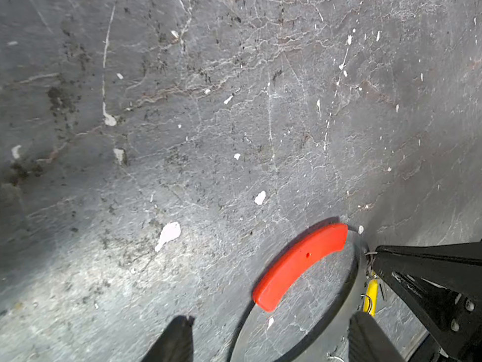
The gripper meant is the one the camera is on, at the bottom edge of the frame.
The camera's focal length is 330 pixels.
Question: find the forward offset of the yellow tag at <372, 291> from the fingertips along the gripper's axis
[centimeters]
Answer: 13.1

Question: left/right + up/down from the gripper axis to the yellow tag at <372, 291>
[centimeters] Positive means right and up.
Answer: (8.4, -13.3)

